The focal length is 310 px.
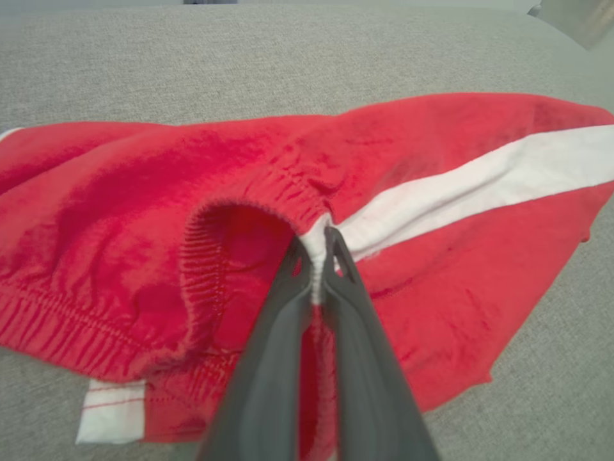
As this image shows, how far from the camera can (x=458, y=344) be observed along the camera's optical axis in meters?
0.138

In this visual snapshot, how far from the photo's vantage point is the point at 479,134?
161 mm

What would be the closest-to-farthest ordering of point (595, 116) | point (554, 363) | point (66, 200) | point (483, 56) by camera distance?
point (66, 200) → point (554, 363) → point (595, 116) → point (483, 56)

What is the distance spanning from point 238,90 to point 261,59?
0.143ft

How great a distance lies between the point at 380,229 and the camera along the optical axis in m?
0.132

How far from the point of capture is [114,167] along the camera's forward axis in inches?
4.77

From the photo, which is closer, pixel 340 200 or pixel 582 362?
pixel 340 200

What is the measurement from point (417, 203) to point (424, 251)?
0.023 m

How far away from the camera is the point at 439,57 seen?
28.7 centimetres

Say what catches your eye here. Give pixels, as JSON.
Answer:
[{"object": "waistband", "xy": [256, 192]}]

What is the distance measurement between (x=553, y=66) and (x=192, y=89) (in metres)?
0.407

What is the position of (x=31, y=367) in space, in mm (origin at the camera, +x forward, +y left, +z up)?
(109, 98, -49)

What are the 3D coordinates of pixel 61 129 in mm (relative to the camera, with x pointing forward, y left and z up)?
(138, 112, 46)

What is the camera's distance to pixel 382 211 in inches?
5.29

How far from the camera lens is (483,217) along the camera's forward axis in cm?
16.5

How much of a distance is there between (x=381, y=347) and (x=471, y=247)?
0.119 m

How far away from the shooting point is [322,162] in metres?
0.117

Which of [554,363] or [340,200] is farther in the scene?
[554,363]
